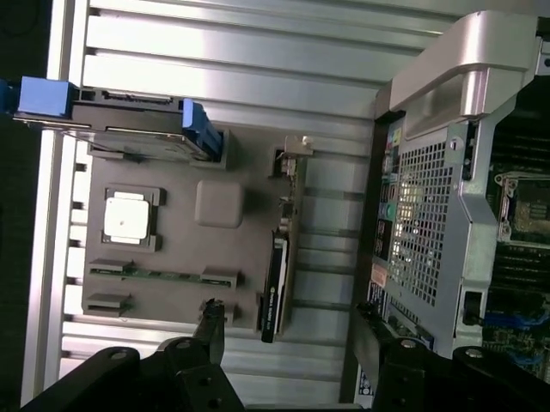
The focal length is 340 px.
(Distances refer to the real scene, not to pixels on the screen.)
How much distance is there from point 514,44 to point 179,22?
0.300 m

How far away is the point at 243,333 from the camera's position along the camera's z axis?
1.187 feet

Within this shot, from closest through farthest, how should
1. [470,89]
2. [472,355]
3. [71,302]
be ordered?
[472,355], [470,89], [71,302]

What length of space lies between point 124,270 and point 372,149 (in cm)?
27.5

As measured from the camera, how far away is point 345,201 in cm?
36.0

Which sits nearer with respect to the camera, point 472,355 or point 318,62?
point 472,355

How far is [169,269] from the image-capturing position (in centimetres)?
35.0

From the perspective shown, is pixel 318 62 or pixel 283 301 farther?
pixel 318 62

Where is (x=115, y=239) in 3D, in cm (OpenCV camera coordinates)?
(-15.7, 2.9, 33.2)

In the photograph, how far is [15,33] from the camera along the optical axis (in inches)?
46.67

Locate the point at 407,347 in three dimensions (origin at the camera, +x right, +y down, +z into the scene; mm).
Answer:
(42, 44, 106)

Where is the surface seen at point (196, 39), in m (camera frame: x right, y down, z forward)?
(-0.081, -0.177, 0.348)

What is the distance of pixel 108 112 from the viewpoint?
0.642 feet

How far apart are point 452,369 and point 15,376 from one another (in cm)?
158.7

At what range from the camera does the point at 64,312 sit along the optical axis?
0.353 m

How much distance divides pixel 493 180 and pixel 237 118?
271 millimetres

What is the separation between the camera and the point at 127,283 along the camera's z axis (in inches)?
13.65

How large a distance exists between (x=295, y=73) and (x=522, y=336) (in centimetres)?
36.4

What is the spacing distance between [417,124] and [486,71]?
3.70 inches

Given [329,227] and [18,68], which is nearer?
[329,227]

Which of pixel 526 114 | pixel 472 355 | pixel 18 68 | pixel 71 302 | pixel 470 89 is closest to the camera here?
pixel 472 355

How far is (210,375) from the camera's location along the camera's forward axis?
8.8 cm

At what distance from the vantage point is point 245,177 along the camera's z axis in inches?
13.74
